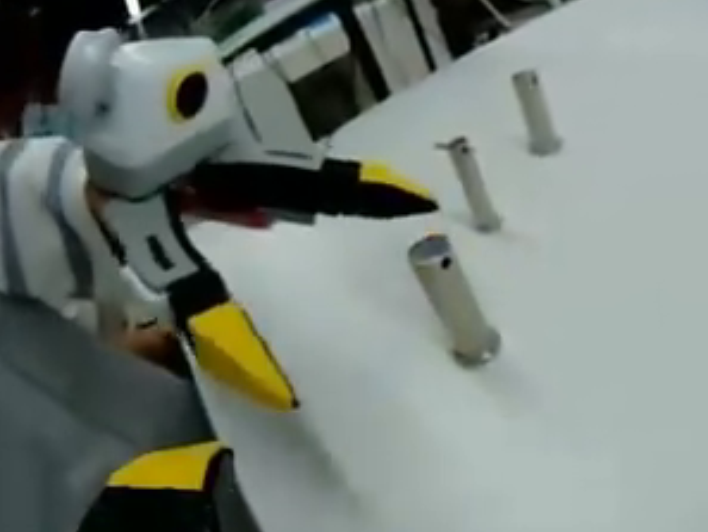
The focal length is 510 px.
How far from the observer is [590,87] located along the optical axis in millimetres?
423

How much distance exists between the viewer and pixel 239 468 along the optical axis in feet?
0.825

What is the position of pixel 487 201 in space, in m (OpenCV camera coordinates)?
(0.082, -0.040, 0.303)

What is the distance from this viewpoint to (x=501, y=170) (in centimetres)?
36.7

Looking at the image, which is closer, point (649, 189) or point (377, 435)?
point (377, 435)

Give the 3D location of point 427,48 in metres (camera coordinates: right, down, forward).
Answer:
(0.281, -0.916, 1.982)

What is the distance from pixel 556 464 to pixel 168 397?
0.819ft

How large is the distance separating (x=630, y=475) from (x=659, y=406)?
0.032 m

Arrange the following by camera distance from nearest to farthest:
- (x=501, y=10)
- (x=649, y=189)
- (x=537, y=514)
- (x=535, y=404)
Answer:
(x=537, y=514)
(x=535, y=404)
(x=649, y=189)
(x=501, y=10)

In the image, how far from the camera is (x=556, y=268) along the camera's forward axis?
25.5cm

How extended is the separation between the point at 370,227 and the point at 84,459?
263mm

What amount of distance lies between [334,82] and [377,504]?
2.291 m

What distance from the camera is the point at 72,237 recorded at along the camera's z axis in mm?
255

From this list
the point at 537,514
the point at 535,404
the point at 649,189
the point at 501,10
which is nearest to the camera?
the point at 537,514

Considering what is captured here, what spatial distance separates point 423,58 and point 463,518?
2138 millimetres

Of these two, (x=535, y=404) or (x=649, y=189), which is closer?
(x=535, y=404)

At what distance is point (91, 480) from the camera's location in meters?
0.216

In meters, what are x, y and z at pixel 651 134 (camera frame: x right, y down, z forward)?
(0.213, -0.096, 0.311)

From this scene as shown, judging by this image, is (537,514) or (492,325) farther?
(492,325)

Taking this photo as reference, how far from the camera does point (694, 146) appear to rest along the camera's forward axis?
10.85 inches

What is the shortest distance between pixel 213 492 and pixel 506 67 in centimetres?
59.4

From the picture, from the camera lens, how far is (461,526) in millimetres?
172

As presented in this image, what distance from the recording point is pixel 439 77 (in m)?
0.650
